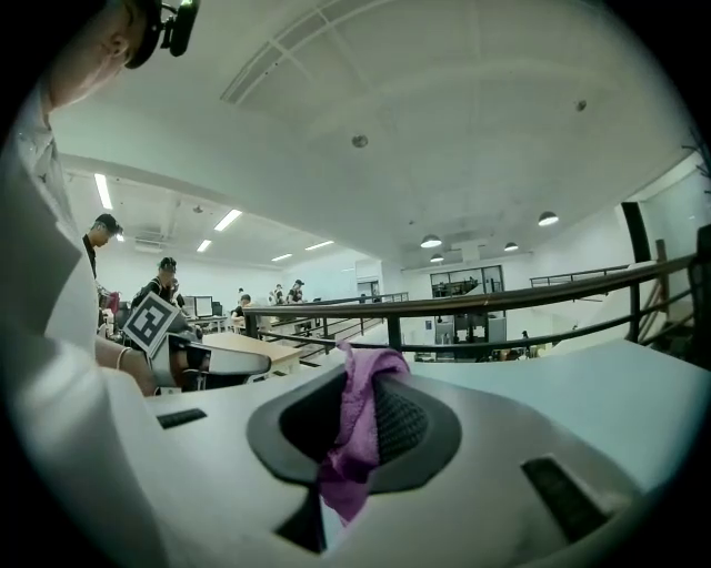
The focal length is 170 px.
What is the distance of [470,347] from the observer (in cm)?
65.3

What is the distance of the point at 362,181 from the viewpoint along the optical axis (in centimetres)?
316.4

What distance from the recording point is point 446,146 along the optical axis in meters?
2.251

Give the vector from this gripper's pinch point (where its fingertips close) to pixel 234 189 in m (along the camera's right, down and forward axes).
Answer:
(-1.345, -1.070, 1.403)

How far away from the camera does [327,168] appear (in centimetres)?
268.3

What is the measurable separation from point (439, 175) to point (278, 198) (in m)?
3.061

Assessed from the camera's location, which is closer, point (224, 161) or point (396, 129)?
point (224, 161)

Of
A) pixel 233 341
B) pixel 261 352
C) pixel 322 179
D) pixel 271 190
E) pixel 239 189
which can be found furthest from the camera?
pixel 322 179

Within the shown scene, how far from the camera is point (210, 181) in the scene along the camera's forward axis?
126.2 centimetres

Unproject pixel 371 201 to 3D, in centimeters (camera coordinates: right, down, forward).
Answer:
(37.9, -186.1, 375.9)

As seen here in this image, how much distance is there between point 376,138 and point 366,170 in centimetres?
70.1

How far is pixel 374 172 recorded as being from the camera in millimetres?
2944

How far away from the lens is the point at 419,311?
76.2 centimetres

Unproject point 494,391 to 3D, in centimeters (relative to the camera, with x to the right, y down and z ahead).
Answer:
(41.1, 33.0, 35.4)

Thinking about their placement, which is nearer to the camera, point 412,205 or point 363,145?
point 363,145

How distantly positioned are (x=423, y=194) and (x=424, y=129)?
1.611m

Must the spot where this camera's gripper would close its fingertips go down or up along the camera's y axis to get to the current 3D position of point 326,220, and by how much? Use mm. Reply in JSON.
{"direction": "up", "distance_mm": 1103}

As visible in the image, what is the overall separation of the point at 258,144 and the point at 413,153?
248.4 cm

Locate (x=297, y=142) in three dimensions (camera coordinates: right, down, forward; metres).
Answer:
(-0.906, -2.133, 2.100)

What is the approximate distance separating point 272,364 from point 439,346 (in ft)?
2.854

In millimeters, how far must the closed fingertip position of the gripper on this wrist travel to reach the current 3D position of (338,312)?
903

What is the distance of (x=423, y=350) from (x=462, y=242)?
5913 millimetres

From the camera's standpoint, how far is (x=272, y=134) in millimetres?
1758

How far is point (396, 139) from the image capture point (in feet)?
7.292

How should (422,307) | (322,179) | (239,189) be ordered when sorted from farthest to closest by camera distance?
(322,179), (239,189), (422,307)

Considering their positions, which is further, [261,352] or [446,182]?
[446,182]

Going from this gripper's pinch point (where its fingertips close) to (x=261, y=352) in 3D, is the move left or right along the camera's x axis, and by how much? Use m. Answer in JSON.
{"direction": "left", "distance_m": 0.598}
